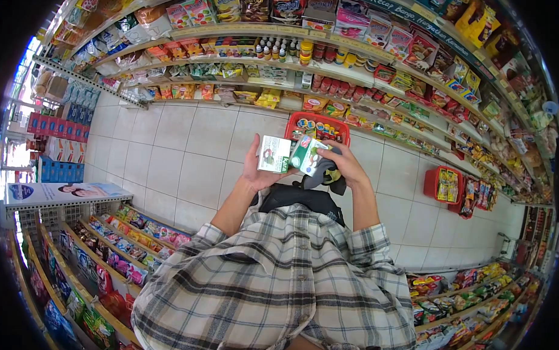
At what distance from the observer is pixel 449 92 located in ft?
1.467

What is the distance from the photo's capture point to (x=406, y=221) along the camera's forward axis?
116.5 centimetres

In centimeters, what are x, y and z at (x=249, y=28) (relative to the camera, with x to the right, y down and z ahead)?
(-10.3, -49.6, 48.1)

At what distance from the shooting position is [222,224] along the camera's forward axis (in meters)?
0.398

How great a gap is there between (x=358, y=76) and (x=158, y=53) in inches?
36.05

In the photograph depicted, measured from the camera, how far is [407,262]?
1.156 meters

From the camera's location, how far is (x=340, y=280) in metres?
0.220

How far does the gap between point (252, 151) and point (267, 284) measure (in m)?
0.294

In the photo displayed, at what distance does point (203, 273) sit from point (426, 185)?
1586 millimetres

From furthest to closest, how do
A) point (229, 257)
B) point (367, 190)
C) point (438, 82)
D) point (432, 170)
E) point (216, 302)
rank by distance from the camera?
point (432, 170), point (438, 82), point (367, 190), point (229, 257), point (216, 302)

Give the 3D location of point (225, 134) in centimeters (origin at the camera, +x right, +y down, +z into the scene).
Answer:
(-38.8, -29.3, 129.0)

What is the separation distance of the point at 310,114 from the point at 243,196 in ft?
2.761

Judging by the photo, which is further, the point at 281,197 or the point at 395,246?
the point at 395,246

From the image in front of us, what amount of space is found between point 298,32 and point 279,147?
416 millimetres

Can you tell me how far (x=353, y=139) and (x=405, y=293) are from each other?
1.177 meters

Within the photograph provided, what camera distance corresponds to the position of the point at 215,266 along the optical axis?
23.8 centimetres

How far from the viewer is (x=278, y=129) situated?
128.6 centimetres

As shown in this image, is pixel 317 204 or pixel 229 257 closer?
pixel 229 257

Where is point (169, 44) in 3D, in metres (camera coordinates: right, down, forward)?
(-0.487, -0.578, 0.562)

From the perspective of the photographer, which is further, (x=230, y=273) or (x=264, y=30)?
(x=264, y=30)

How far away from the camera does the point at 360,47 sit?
1.512ft

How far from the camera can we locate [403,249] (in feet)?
3.810

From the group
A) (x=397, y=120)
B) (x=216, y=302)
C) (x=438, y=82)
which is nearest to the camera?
(x=216, y=302)
